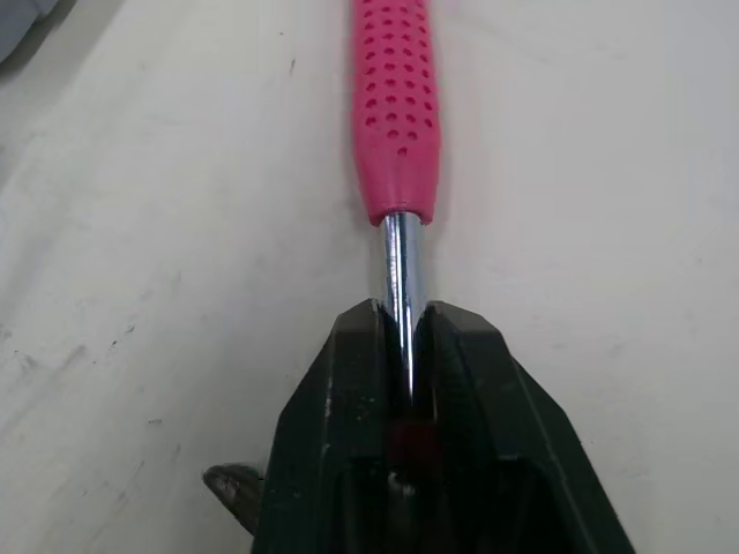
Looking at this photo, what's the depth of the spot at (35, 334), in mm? 103mm
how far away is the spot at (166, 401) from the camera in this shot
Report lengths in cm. 9.9cm
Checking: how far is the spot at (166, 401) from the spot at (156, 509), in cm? 2.2cm
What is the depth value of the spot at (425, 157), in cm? 10.4cm
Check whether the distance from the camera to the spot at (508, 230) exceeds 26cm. no
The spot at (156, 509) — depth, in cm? 9.2cm
